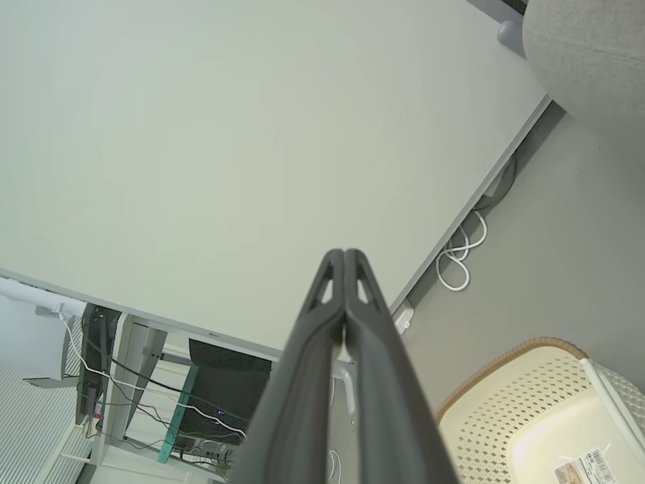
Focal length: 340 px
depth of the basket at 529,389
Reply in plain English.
The z-distance from the camera to the basket at 529,389 is 45.9 centimeters.
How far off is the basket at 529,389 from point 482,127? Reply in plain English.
In the real scene, point 482,127 and the basket at 529,389 are separated by 50.2 centimeters, point to point.
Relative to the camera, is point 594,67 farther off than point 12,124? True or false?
false
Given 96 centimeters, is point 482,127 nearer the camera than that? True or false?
true
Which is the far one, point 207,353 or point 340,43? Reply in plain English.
Between point 207,353 and point 340,43, the greater distance from the camera belongs to point 207,353.
